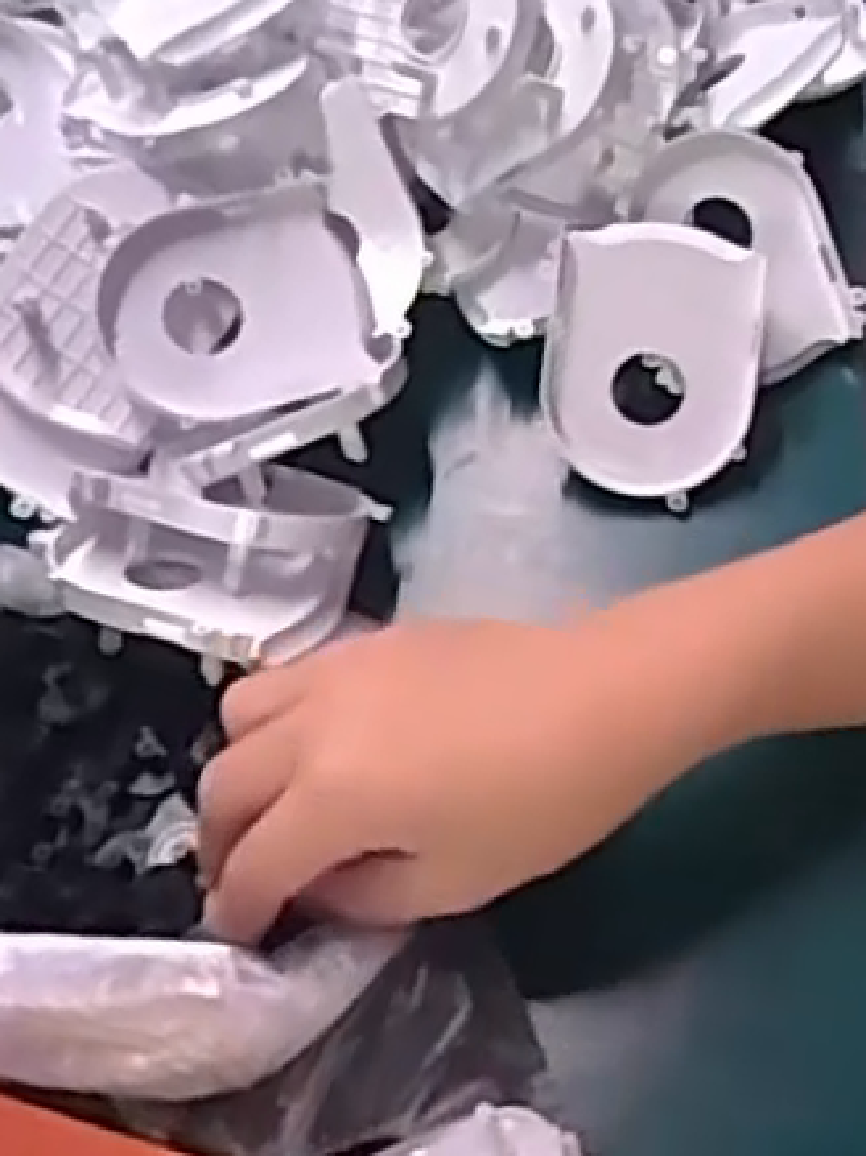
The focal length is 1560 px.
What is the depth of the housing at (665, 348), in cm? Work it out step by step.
Endpoints: (669, 222), (671, 508)
True size ≈ 9.1 cm
Size in pixels = sqrt((671 - 669)^2 + (508 - 222)^2) = 286 px
Depth = focal length * true size / size in pixels = 1560 * 9.1 / 286 = 49.6 cm
